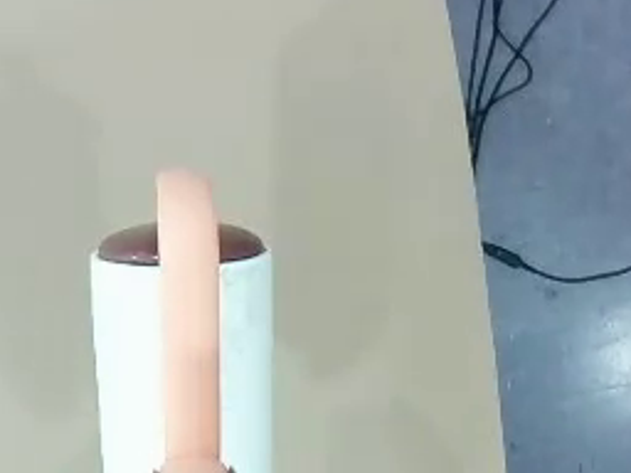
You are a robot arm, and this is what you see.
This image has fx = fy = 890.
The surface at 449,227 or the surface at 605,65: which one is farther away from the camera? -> Probably the surface at 605,65.
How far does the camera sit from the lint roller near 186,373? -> Around 16.4cm.
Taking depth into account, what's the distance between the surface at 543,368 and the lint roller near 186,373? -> ~107.2cm
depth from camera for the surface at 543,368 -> Roughly 117.2cm from the viewpoint.
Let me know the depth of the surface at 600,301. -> 116.3cm.
